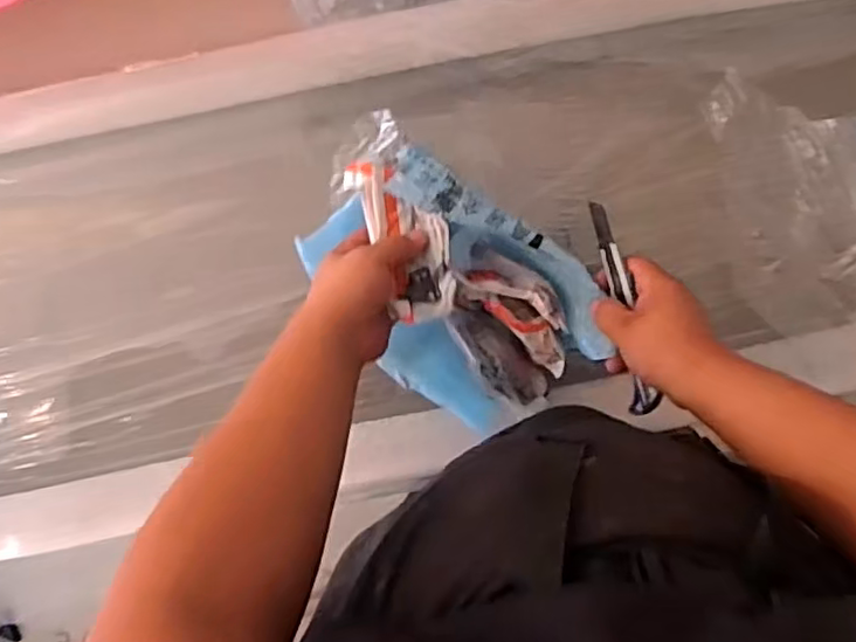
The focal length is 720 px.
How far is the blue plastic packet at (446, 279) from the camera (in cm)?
65.4
